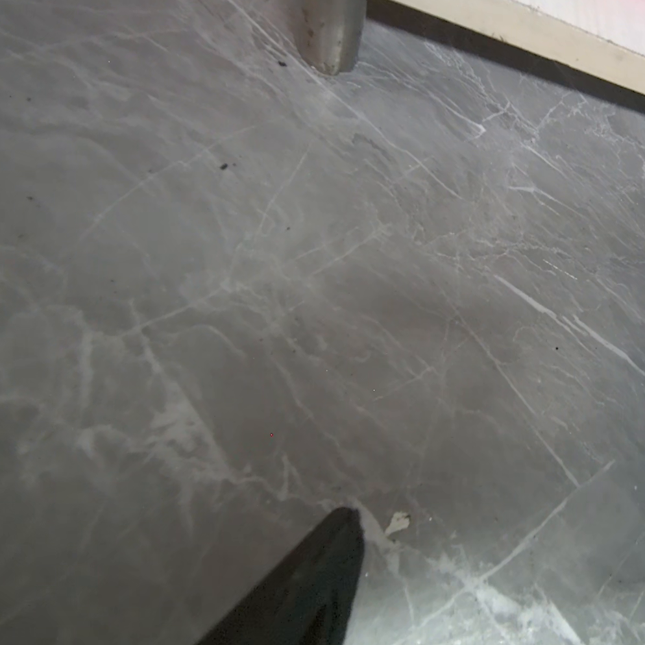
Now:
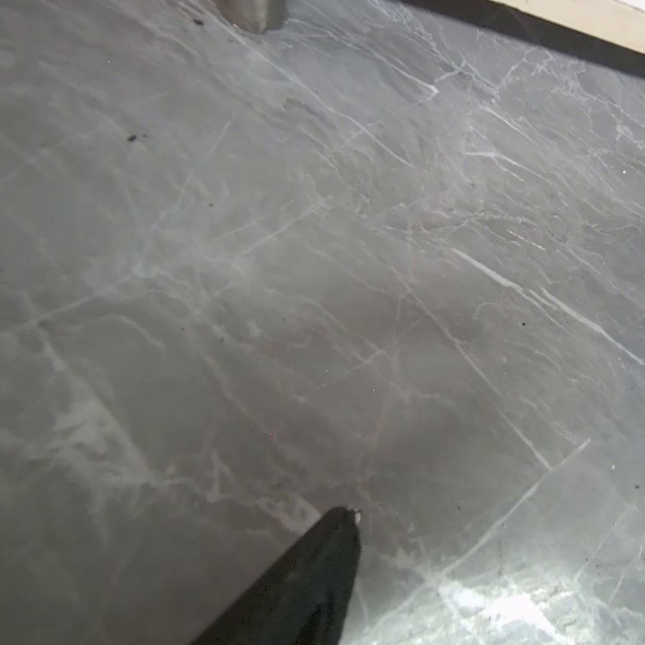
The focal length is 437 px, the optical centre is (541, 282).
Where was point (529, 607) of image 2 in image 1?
[557, 617]
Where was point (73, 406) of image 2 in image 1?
[167, 406]
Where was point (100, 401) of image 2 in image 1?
[189, 403]
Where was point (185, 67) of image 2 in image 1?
[270, 104]
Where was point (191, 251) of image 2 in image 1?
[270, 269]
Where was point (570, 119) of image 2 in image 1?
[601, 158]
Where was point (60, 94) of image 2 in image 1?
[166, 125]
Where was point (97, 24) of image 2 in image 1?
[198, 64]
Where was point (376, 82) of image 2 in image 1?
[432, 120]
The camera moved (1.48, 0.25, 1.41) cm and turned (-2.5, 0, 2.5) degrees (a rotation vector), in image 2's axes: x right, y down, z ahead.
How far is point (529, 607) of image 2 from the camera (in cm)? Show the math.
Match in image 1: (557, 617)
Lens distortion: small, but non-square pixels can throw off triangulation
Depth by eye ≈ 15.2 cm
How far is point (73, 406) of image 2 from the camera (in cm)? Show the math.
Match in image 1: (167, 406)
Lens distortion: small, but non-square pixels can throw off triangulation
Depth by eye ≈ 11.2 cm
